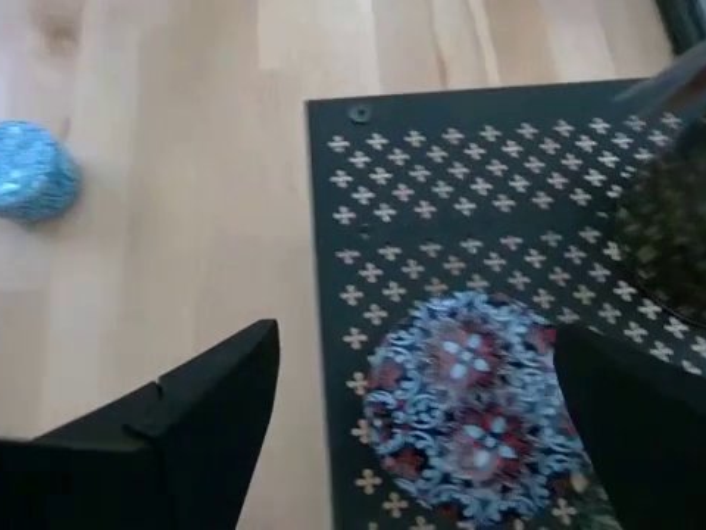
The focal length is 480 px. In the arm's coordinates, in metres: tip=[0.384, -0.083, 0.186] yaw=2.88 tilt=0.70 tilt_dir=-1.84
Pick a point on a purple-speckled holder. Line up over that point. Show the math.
Purple-speckled holder: pixel (475, 405)
Going straight down, the gripper lands at: (414, 359)
Offset right in the image ≈ 0.017 m
Offset up in the image ≈ -0.012 m
Image right, in the arm's axes = (cos(yaw), sin(yaw)) = (cos(2.88), sin(2.88)) = (-0.966, 0.259)
Image up, in the arm's axes = (-sin(yaw), cos(yaw)) = (-0.259, -0.966)
Move = offset right * image right + offset up * image up = 0.017 * (-0.966, 0.259) + (-0.012) * (-0.259, -0.966) = (-0.013, 0.016) m
New position = tip + move = (0.384, -0.083) + (-0.013, 0.016) = (0.371, -0.067) m
Length of the move = sqrt((-0.013)^2 + 0.016^2) = 0.021 m
Lined up to begin with (within 0.02 m)? 0.021 >= 0.02, so no
